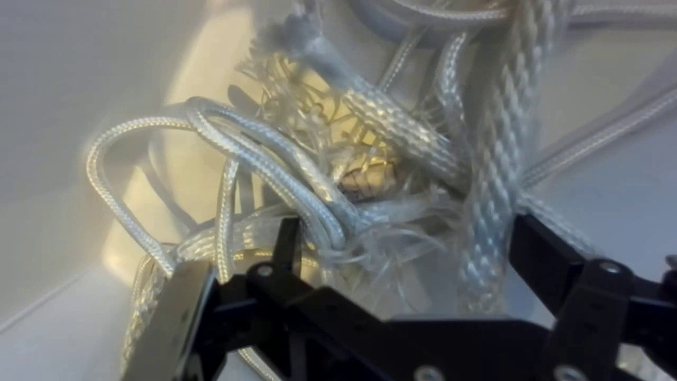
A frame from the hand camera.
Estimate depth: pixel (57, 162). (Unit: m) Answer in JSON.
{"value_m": 0.166}
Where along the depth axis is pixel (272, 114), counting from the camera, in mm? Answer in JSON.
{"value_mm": 171}
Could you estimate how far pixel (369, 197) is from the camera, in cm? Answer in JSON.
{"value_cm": 17.2}
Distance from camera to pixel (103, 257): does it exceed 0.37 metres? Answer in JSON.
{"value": false}
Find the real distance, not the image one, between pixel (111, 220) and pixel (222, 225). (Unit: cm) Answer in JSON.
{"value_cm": 8.3}
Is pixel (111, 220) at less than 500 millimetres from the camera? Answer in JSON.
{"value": true}
